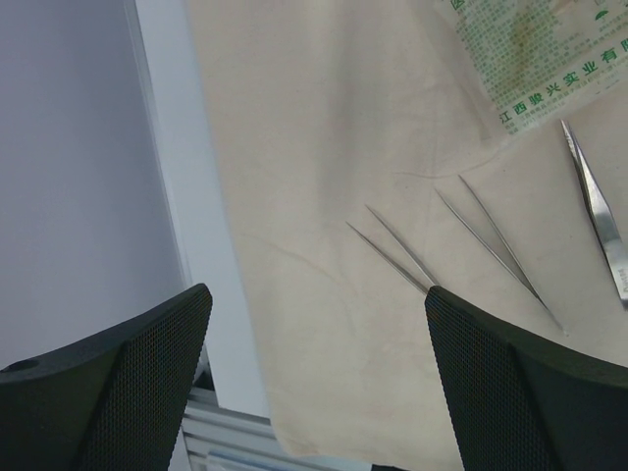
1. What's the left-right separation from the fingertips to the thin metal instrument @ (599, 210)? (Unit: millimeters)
From here, 160 mm right.
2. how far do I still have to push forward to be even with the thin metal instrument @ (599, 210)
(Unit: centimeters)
Around 7.3 cm to go.
